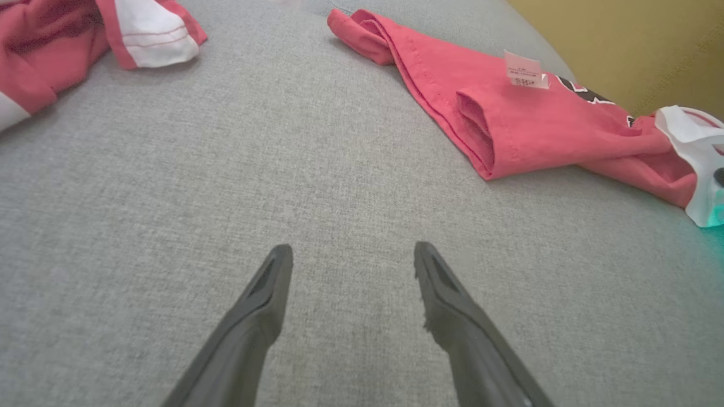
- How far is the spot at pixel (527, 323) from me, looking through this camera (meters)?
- 0.142m
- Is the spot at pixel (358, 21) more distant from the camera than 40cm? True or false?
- false
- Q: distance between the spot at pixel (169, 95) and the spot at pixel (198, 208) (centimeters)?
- 8.3cm
